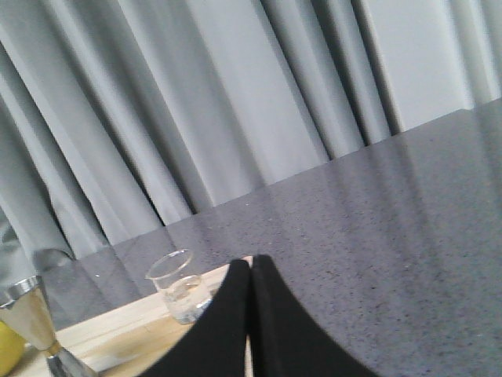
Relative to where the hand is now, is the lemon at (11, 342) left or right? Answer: left
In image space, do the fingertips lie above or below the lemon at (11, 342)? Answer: above
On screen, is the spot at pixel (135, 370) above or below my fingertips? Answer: below
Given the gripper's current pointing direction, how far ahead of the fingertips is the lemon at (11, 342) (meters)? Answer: 0.248 meters
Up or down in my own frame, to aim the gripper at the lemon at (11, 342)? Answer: down
